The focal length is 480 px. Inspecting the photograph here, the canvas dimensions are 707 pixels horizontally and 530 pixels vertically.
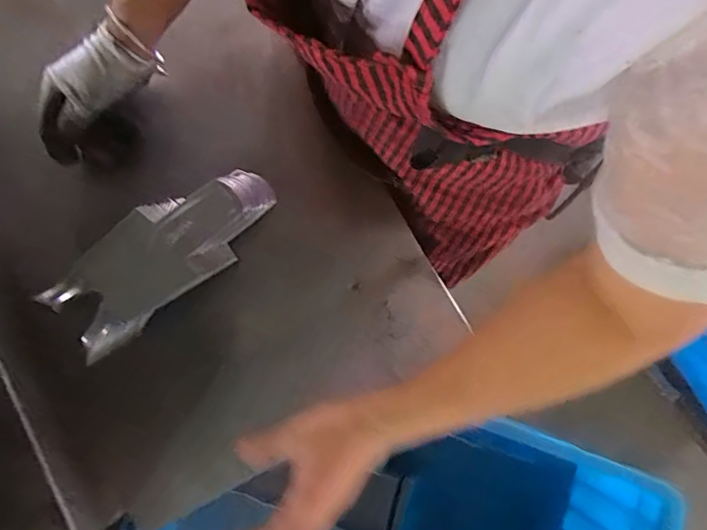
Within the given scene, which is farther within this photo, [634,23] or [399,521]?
[399,521]

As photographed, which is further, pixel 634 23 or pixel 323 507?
pixel 323 507

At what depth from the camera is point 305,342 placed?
0.454 meters

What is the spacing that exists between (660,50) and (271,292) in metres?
0.357

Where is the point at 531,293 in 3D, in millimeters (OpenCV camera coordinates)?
(122, 20, 331)

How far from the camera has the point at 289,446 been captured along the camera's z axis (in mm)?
352

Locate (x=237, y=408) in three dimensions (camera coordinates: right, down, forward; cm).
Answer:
(-10.8, 13.4, 44.4)

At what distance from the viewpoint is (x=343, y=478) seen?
13.71 inches

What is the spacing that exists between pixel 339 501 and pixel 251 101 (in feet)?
1.217

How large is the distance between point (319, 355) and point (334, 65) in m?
0.269

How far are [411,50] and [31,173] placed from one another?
0.424m

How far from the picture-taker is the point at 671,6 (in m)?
0.143

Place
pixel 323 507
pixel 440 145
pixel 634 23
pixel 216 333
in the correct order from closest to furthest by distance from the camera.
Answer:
1. pixel 634 23
2. pixel 323 507
3. pixel 440 145
4. pixel 216 333

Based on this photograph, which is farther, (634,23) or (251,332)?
(251,332)

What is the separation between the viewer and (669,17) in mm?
145

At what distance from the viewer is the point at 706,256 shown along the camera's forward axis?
0.689 feet

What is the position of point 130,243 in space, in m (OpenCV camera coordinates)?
(-0.180, -0.018, 0.381)

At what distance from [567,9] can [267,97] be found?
1.153ft

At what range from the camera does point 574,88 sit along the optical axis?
19.7 centimetres

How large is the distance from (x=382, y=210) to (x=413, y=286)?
0.079 metres

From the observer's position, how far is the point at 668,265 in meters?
0.223

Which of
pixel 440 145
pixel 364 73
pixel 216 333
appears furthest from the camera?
pixel 216 333

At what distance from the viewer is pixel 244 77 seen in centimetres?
47.7
